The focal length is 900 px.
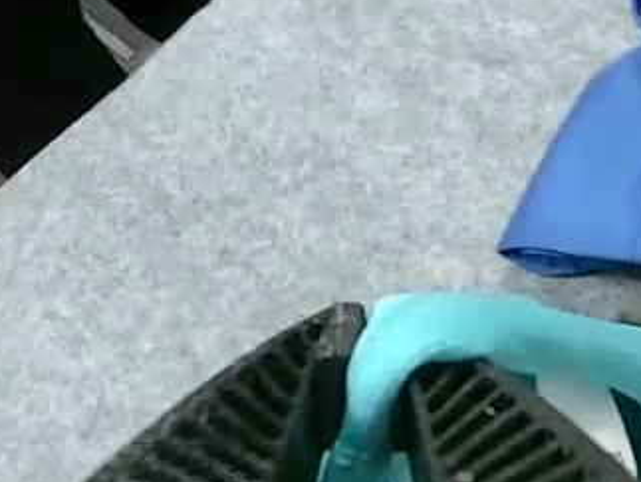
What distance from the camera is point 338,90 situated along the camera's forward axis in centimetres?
39.2

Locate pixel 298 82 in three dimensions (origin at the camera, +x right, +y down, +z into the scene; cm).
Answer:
(-1.0, -7.1, 40.3)

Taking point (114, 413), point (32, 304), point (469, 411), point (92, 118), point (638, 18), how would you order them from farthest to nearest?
1. point (92, 118)
2. point (32, 304)
3. point (114, 413)
4. point (638, 18)
5. point (469, 411)

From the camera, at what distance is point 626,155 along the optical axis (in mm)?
289

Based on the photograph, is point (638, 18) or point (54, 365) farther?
point (54, 365)

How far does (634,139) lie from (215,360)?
6.58 inches

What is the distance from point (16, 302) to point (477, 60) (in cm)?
21.6

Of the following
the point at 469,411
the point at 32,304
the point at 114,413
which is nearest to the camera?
the point at 469,411

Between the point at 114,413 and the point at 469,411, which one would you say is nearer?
the point at 469,411

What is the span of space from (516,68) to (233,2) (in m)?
0.161

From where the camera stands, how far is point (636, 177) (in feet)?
0.924

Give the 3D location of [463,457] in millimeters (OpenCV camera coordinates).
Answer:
(16, 23, 100)

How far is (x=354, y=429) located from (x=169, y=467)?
0.102ft

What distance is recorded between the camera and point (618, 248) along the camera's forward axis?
0.882ft

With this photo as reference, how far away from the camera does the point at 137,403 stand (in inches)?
13.38

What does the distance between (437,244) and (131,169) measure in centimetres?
15.4

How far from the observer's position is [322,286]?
339 mm

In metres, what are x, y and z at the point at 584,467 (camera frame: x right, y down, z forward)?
(0.028, 0.024, 0.095)

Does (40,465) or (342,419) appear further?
(40,465)

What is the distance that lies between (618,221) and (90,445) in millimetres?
201

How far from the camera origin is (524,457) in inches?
3.95

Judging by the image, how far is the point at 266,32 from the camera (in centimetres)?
42.9

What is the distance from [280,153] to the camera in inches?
15.07
